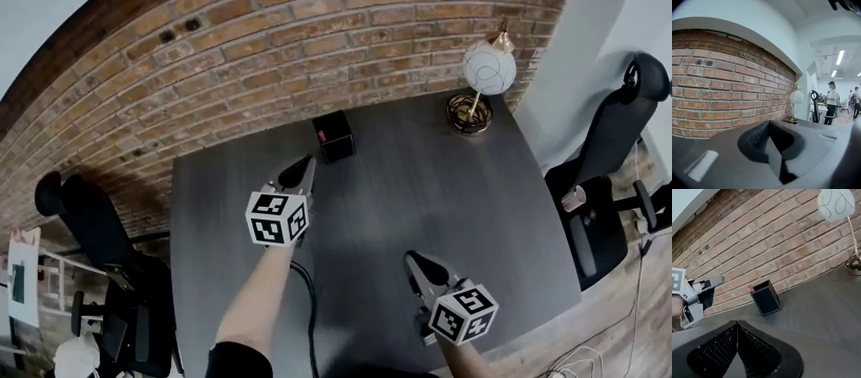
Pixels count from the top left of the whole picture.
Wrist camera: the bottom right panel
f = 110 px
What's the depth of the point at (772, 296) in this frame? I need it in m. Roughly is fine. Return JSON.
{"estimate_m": 0.46}
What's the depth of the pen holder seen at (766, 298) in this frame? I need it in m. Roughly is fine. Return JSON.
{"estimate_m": 0.46}
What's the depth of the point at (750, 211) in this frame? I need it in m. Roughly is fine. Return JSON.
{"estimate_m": 0.51}
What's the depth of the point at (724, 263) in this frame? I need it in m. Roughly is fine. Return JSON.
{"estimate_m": 0.64}
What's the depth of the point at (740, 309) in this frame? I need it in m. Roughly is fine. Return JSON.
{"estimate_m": 0.67}
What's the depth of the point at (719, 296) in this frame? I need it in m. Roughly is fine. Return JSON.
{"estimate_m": 0.72}
